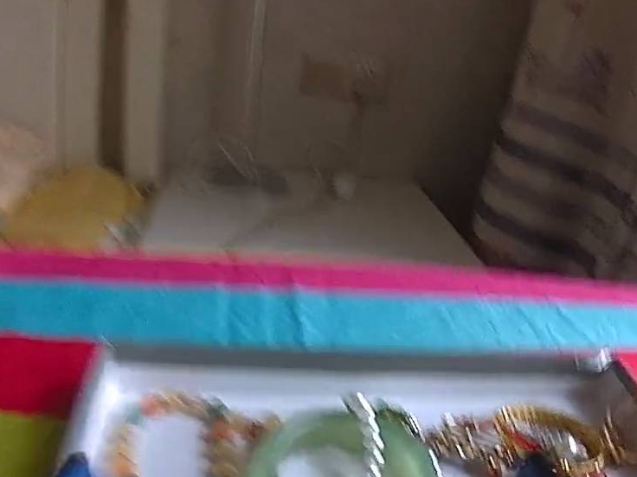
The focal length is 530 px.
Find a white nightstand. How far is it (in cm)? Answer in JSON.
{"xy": [386, 219], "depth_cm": 89.1}
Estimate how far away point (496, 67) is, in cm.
98.0
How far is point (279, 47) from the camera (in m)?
0.926
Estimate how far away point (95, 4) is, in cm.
80.5
